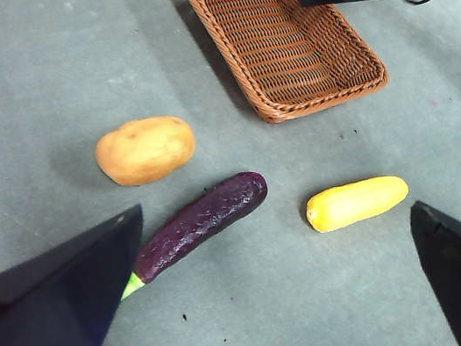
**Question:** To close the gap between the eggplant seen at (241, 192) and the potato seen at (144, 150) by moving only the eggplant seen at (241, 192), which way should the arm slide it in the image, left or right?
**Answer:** left

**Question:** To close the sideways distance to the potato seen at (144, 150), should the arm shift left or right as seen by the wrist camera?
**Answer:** left

